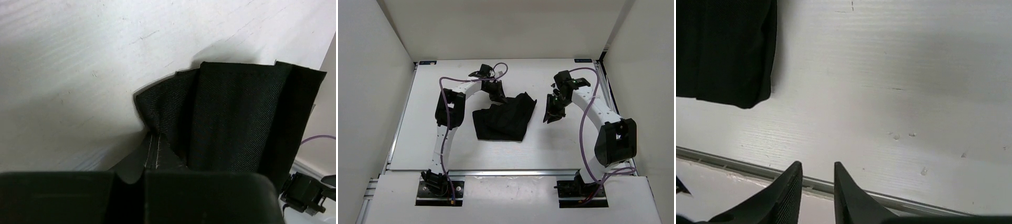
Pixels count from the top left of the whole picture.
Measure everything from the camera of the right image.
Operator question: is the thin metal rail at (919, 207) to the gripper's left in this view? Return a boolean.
False

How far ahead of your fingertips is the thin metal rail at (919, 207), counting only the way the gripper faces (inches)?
Around 2.5 in

